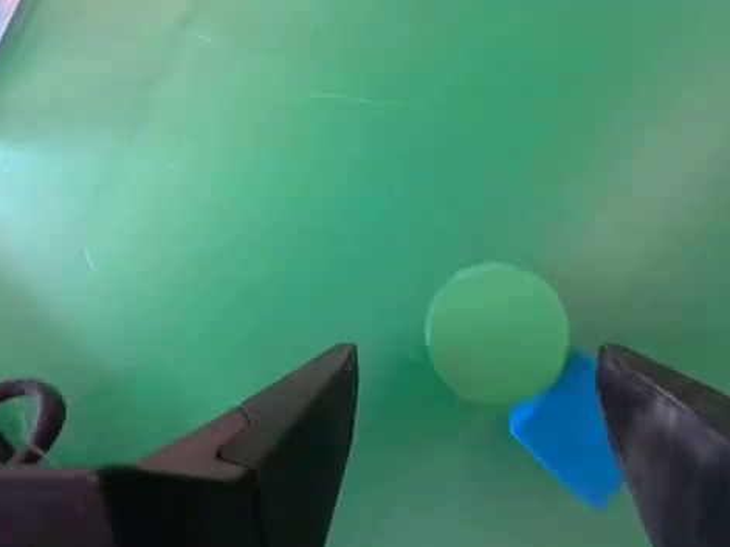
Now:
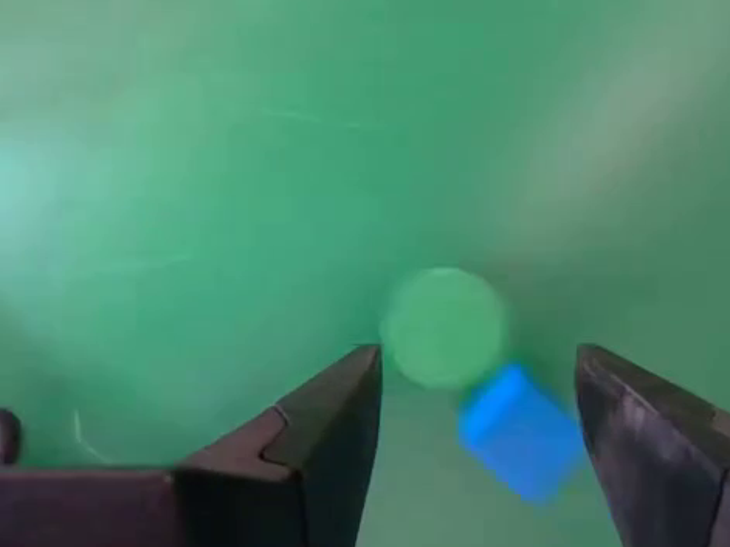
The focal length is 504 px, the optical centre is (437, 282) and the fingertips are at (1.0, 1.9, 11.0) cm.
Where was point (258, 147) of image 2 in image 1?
[301, 132]
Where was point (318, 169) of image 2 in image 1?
[362, 153]
